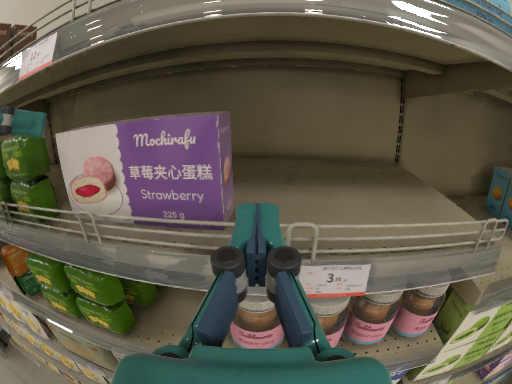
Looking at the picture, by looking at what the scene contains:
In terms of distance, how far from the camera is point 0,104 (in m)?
0.341

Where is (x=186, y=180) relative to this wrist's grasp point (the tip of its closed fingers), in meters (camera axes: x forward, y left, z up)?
(0.108, 0.073, 0.035)

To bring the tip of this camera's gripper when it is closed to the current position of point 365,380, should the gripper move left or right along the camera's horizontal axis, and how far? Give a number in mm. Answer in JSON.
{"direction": "right", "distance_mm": 24}

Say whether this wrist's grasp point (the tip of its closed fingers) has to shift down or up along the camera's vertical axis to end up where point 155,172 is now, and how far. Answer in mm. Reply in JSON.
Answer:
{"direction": "up", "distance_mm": 44}

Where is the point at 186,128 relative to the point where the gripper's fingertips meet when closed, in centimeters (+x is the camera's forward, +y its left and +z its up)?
(8.8, 6.9, 8.5)

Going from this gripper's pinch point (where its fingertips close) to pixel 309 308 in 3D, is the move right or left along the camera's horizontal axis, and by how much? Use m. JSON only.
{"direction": "right", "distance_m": 0.019}

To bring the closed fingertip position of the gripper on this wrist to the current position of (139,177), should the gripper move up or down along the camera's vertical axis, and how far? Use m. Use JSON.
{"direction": "up", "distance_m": 0.039}

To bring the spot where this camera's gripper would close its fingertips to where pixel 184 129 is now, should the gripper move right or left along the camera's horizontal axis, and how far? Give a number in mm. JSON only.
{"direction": "left", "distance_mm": 71}

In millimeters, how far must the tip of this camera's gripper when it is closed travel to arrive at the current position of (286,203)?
197

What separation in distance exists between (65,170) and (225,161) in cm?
22.6

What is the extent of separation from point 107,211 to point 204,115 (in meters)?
0.181

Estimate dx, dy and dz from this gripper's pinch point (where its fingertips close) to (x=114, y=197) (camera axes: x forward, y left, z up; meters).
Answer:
(0.126, 0.175, 0.016)

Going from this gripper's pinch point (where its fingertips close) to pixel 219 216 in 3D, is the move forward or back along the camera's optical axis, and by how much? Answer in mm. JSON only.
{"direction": "forward", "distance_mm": 121}

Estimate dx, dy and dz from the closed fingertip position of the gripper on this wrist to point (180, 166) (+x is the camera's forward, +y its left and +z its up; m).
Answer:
(0.103, 0.079, 0.049)

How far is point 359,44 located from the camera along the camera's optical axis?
0.967 ft

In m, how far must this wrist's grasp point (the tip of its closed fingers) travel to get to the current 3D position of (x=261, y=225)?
0.016

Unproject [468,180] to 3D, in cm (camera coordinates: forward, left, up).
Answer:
(52.4, -64.2, 3.5)

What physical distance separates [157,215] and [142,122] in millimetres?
107

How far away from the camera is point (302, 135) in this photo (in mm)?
536

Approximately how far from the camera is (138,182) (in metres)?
0.249
